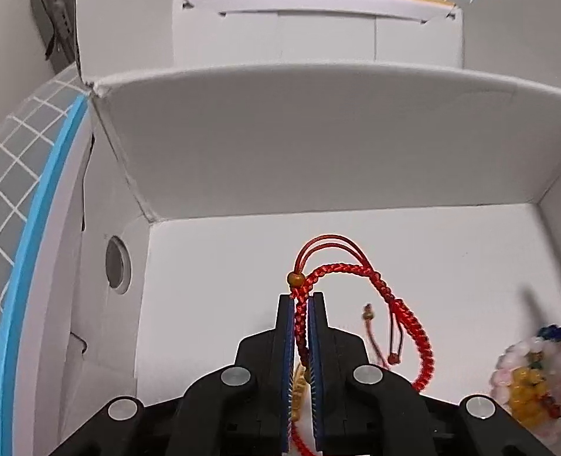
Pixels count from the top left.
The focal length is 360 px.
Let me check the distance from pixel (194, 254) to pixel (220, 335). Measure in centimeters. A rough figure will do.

Roughly 6 centimeters.

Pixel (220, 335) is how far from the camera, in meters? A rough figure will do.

Estimated at 0.21 meters.

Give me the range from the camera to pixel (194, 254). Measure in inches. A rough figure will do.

10 inches.

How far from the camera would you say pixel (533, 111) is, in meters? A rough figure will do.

It's roughly 0.18 meters from the lens.

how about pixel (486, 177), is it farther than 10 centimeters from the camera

yep

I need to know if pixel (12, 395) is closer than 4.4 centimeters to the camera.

nope

